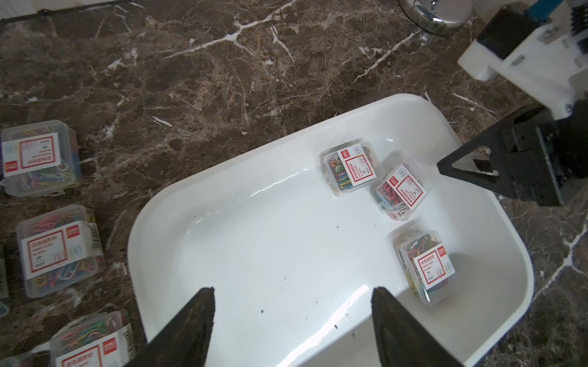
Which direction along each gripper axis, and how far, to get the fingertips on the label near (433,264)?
right by 6.6 inches, down by 4.1 inches and forward by 4.5 inches

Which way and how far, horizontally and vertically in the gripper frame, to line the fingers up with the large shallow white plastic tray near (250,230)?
left by 1.9 inches and down by 2.7 inches

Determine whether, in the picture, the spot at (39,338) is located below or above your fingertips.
below

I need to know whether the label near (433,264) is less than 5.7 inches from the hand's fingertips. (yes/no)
no

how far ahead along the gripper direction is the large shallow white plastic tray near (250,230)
5.2 inches

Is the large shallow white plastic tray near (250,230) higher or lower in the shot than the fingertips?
higher

